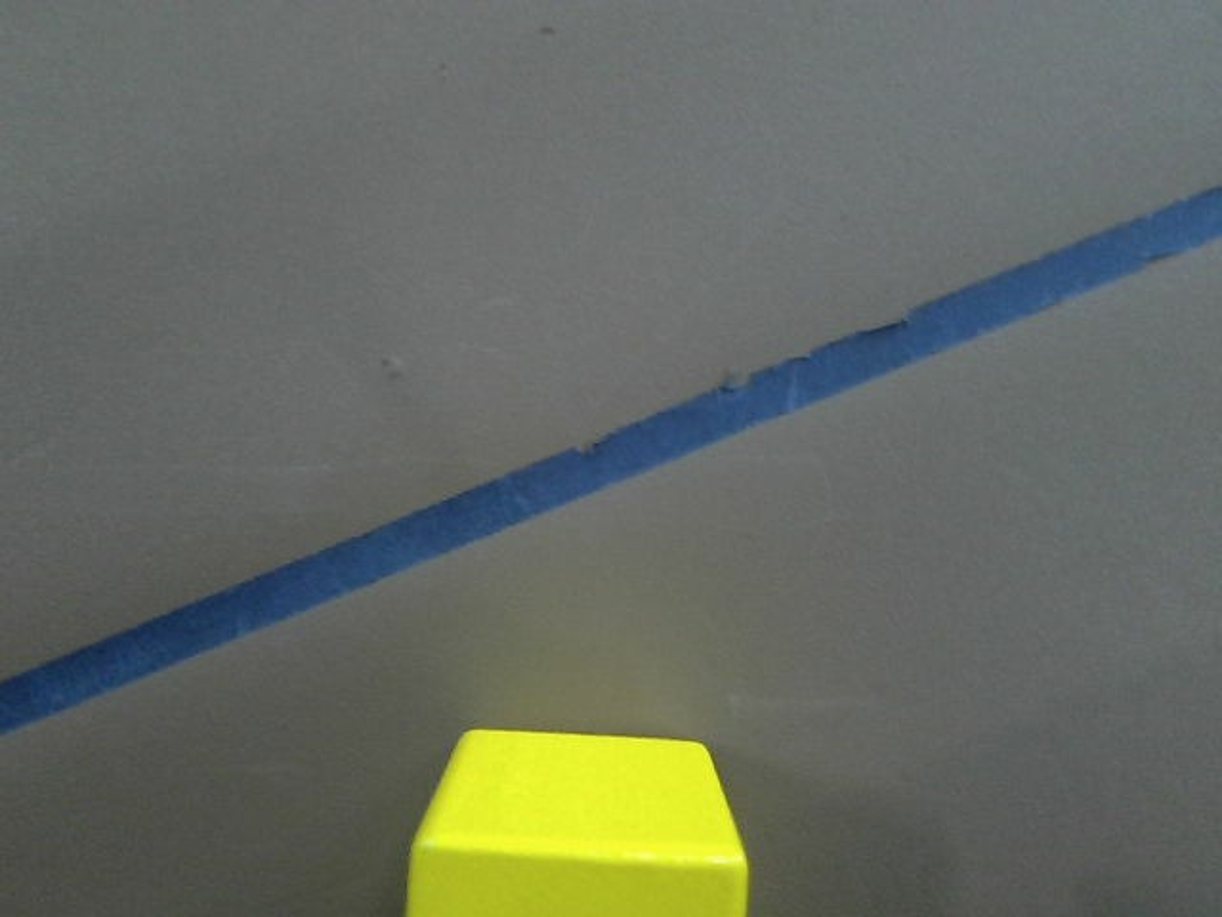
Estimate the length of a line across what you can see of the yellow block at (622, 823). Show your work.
Real size ≈ 4.7 cm
Edge pixels: (422, 823), (732, 823)
Apparent size = 732 - 422 = 310 px
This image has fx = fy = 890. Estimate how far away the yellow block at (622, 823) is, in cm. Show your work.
Depth = focal length × real size / apparent size = 890 × 4.7 / 310 = 13.5 cm
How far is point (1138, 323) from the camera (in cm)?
17.5
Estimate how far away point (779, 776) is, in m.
0.177
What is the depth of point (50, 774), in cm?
17.4
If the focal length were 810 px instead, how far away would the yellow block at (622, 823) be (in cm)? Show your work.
Depth = focal length × real size / apparent size = 810 × 4.7 / 310 = 12.3 cm
